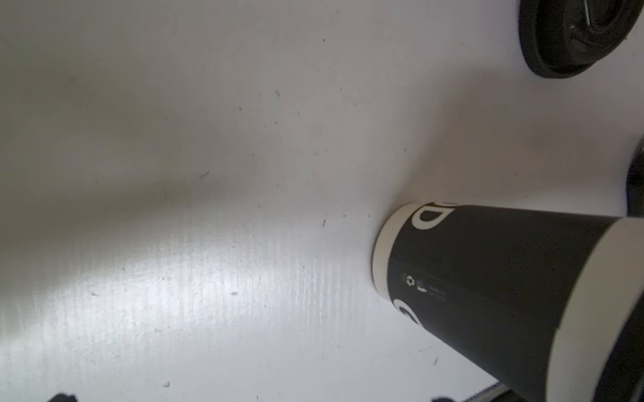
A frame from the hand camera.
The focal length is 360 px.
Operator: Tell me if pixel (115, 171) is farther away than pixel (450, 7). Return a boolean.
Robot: false
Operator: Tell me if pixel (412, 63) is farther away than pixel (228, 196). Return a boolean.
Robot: true
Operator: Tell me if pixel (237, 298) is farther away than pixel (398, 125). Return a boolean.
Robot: false
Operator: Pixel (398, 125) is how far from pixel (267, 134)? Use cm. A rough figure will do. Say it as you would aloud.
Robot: nine centimetres
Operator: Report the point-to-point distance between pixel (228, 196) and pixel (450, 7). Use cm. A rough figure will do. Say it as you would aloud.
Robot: seventeen centimetres
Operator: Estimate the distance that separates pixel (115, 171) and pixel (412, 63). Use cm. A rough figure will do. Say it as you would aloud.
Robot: seventeen centimetres
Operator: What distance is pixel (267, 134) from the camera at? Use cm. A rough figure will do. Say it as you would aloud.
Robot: sixteen centimetres
